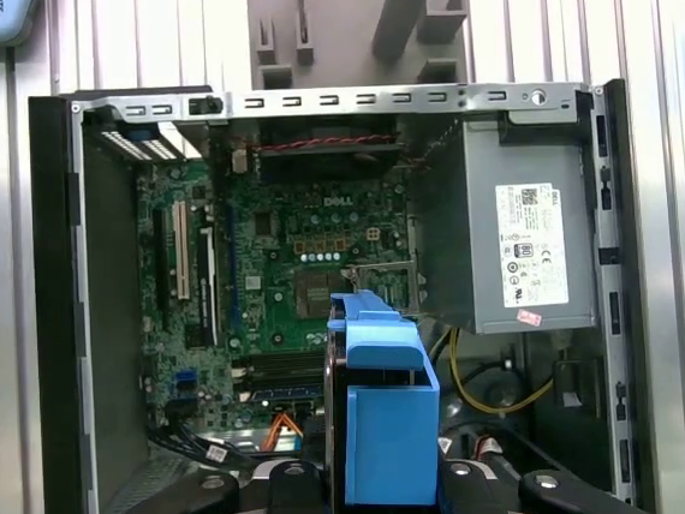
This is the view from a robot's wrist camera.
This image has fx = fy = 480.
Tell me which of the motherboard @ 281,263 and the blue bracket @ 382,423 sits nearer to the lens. the blue bracket
